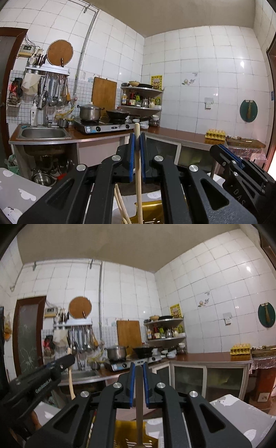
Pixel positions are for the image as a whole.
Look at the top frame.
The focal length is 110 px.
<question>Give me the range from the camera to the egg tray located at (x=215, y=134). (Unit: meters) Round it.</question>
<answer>1.16m</answer>
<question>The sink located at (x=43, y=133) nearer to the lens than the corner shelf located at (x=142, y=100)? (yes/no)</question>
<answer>yes</answer>
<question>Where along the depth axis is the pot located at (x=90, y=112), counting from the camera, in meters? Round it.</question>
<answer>1.10m</answer>
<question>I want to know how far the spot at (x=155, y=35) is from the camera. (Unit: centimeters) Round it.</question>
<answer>208cm</answer>
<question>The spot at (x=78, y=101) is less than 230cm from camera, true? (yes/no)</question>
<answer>yes</answer>
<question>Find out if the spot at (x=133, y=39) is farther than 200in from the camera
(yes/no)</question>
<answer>no</answer>
